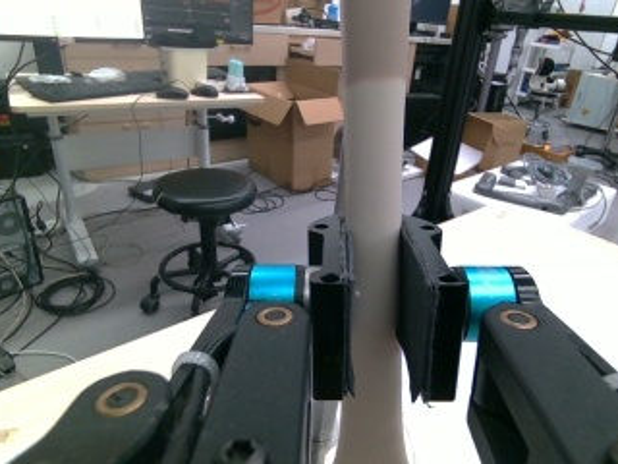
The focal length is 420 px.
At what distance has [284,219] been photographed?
2.144 meters

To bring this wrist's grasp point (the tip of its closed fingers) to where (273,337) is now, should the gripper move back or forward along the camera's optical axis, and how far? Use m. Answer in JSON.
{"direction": "back", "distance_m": 0.048}

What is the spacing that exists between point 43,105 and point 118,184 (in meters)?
1.154

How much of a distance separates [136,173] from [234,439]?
101.99 inches

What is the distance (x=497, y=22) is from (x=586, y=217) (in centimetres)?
118.3

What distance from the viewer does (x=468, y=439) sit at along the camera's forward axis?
1.117 feet

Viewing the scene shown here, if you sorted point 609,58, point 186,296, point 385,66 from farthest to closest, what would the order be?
point 609,58 > point 186,296 > point 385,66

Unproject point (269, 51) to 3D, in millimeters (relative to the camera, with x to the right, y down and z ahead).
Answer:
(-253, -1176, 2741)

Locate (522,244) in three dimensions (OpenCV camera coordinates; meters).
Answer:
(0.350, 0.021, 0.666)

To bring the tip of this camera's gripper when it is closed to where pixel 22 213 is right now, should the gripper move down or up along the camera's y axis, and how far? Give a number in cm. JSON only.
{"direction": "up", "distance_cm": 6.7}

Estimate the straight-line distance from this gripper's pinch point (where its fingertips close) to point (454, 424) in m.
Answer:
0.309

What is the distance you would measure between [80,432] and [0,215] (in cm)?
161.2

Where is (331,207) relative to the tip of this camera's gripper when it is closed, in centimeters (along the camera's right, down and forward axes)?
(11.1, -14.0, 220.0)

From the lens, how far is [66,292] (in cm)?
150.2

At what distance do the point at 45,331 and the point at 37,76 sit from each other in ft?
2.855

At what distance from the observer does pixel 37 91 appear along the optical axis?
1353 millimetres

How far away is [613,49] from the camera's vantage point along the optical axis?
3.412 metres

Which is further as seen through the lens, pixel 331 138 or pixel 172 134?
pixel 331 138

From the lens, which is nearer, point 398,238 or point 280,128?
point 398,238

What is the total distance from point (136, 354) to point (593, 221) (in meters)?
2.328

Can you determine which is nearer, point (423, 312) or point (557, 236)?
point (423, 312)

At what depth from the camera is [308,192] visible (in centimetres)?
247.6

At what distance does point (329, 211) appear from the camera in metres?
2.260

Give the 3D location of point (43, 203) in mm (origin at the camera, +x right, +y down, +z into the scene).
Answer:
(-1276, -135, 2078)

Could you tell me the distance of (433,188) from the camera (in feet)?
5.287

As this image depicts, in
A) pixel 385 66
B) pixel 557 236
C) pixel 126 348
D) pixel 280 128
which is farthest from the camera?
pixel 280 128

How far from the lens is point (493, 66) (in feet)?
10.804
